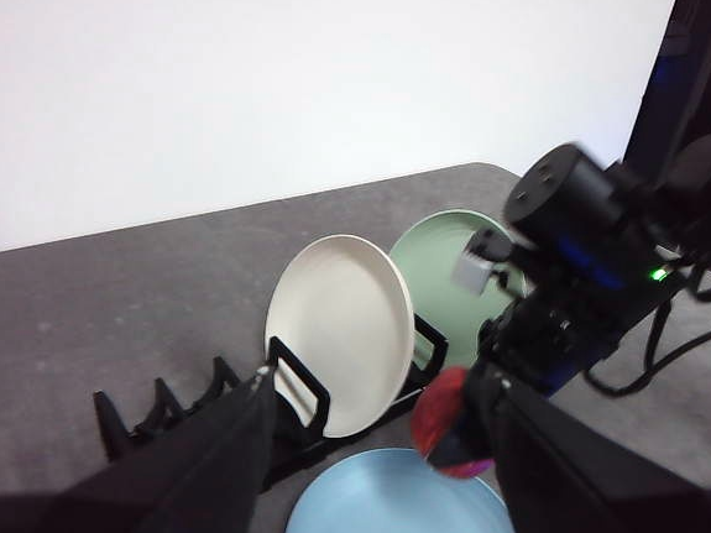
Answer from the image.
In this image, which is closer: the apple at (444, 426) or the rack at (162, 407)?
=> the apple
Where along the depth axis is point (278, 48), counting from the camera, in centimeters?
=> 88.7 centimeters
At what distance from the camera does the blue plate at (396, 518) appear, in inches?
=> 19.3 inches
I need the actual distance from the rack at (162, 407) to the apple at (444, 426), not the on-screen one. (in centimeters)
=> 28.5 centimeters
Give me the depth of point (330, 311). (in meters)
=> 0.588 meters
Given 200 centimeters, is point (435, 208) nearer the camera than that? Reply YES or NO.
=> YES
